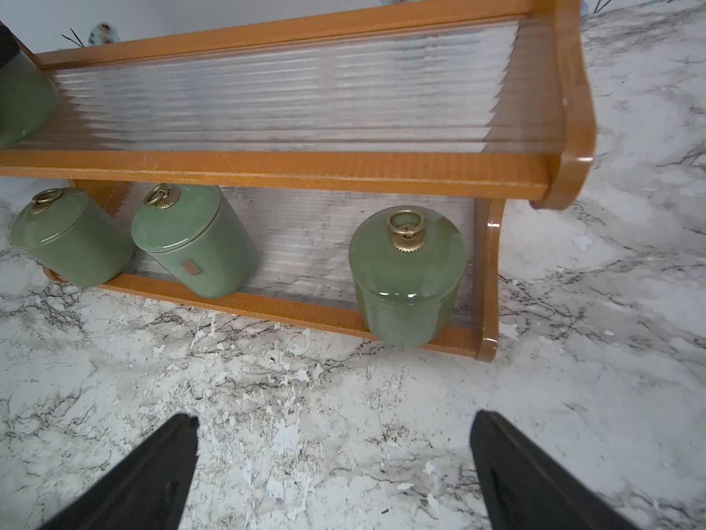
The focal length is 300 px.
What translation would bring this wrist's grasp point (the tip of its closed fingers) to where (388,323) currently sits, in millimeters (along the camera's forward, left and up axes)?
(115, -27, 12)

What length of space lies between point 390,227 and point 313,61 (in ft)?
0.414

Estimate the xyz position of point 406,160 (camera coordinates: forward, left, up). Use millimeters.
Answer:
(152, -26, 49)

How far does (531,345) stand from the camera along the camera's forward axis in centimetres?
25.9

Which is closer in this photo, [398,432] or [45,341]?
[398,432]

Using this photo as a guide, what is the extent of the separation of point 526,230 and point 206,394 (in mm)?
341

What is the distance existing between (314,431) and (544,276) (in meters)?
0.237

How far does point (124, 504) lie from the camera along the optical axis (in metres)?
0.063

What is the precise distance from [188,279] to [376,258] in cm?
17.5

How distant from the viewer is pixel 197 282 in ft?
0.840

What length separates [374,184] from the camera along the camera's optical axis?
151 millimetres

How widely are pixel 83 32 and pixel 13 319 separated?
414 millimetres

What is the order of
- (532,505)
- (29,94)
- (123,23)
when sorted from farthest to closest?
(123,23), (29,94), (532,505)

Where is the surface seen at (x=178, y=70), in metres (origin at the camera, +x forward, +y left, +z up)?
(0.235, 0.147, 0.152)

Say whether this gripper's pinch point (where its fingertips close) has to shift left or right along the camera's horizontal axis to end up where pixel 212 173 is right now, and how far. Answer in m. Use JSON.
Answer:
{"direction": "left", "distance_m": 0.080}

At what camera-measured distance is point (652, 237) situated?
0.283 meters

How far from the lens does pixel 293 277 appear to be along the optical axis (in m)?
0.311

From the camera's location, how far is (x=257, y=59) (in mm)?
222

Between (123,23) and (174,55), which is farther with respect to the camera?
(123,23)

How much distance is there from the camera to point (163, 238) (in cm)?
22.0

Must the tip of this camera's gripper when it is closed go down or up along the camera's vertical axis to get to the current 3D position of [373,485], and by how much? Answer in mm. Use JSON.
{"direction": "down", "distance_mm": 107}

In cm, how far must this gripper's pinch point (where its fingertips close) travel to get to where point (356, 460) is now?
17.2

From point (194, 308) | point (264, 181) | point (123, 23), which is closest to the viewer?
point (264, 181)

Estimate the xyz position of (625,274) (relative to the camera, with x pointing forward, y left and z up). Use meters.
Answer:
(0.273, -0.229, -0.008)

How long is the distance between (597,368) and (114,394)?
43.7 centimetres

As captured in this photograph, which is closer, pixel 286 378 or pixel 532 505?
pixel 532 505

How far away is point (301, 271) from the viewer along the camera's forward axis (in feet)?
1.023
